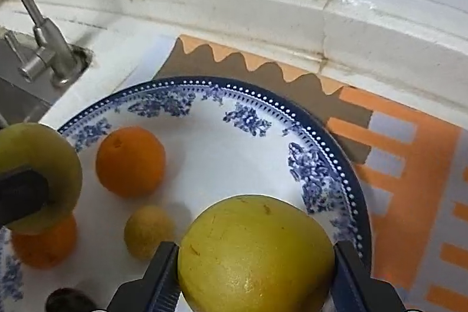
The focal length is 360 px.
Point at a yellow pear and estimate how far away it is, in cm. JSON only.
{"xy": [257, 268], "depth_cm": 8.9}
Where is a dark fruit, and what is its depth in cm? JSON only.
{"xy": [68, 306], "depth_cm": 14.5}
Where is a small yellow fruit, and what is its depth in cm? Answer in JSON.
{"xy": [148, 231], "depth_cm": 16.6}
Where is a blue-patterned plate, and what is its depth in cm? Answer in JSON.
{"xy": [312, 153], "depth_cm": 19.1}
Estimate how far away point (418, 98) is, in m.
0.22
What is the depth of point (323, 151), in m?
0.19
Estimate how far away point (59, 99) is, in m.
0.27
